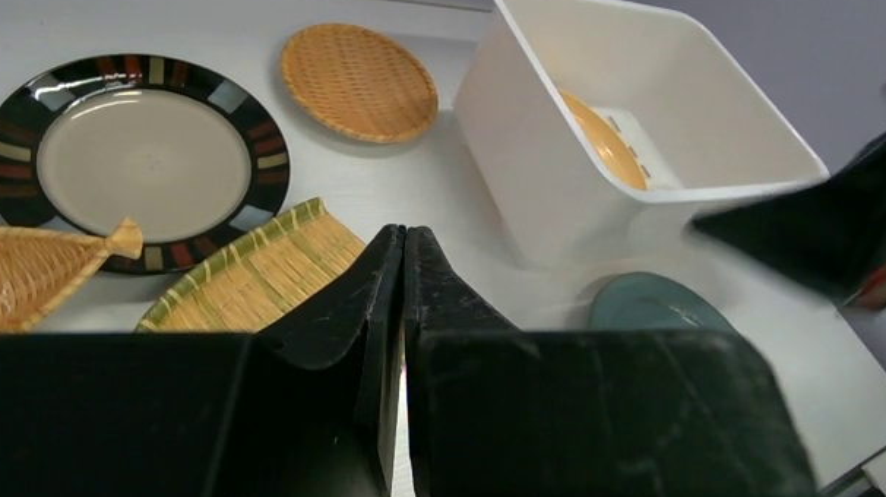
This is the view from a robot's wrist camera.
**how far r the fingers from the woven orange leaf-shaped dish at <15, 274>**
about 33.8cm

